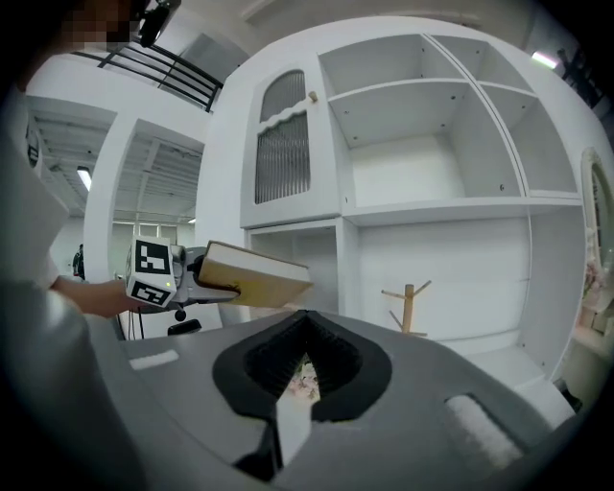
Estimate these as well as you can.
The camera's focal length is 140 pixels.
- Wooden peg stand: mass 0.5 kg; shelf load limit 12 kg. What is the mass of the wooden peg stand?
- The wooden peg stand has a mass of 0.5 kg.
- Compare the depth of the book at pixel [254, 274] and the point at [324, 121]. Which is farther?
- the point at [324, 121]
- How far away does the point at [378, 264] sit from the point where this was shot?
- roughly 44.9 centimetres
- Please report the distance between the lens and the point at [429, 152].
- roughly 35.5 centimetres
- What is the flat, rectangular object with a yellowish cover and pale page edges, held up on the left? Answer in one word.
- Book
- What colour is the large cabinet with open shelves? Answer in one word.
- White
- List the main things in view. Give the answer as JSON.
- ["cabinet", "book", "wooden stand with pegs", "gripper", "black-and-white marker cube", "person's arm", "railing", "mirror"]
